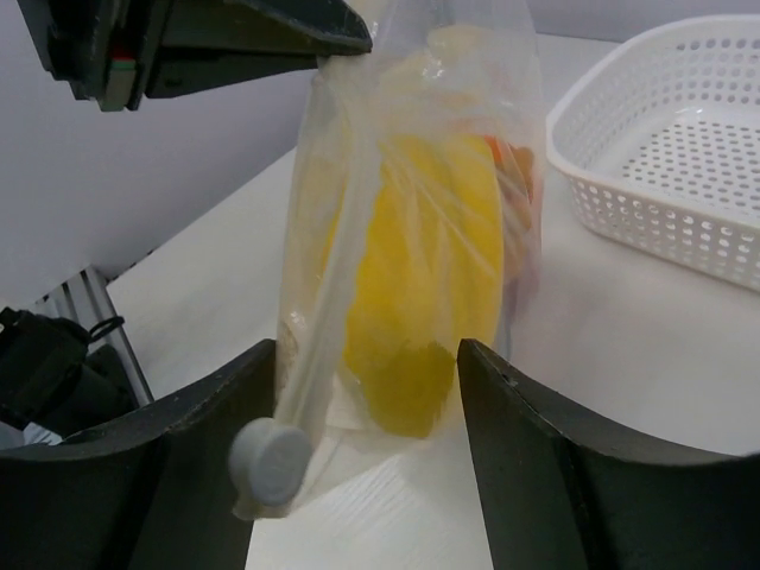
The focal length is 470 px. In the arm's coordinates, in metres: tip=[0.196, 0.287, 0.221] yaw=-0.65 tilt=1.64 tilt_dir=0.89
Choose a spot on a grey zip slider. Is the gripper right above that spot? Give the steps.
Grey zip slider: at (271, 461)
Spot straight below the gripper: (474, 539)
Error right in the image ≈ -0.007 m
Error up in the image ≈ -0.050 m (as if seen from straight overhead; perspective puts the point's pixel above the landing spot)
Image right, in the arm's axes = (cos(yaw), sin(yaw)) = (cos(-0.65), sin(-0.65)) = (0.796, -0.605)
Image up, in the arm's axes = (-sin(yaw), cos(yaw)) = (0.605, 0.796)
Move = error right × image right + error up × image up = -0.007 × (0.796, -0.605) + (-0.050) × (0.605, 0.796) = (-0.036, -0.036) m
Goal = tip + move = (0.196, 0.287) + (-0.036, -0.036) = (0.160, 0.251) m
Distance to move = √((-0.036)² + (-0.036)²) = 0.051 m
Lined up (within 0.02 m)? 0.051 ≥ 0.02, so no
